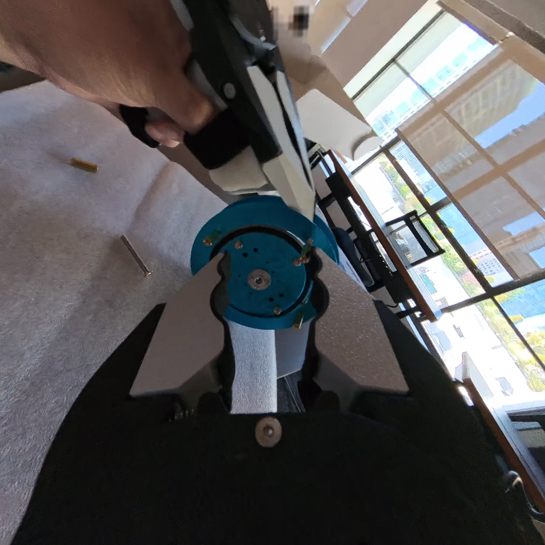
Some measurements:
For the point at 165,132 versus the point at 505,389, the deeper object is the point at 505,389.
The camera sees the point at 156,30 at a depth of 10.5 centimeters.
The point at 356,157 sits 60.4 centimeters from the camera.
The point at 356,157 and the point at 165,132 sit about 58.0 centimeters from each other.
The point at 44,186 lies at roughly 15.5 centimeters from the camera.
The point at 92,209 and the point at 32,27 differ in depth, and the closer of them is the point at 32,27.
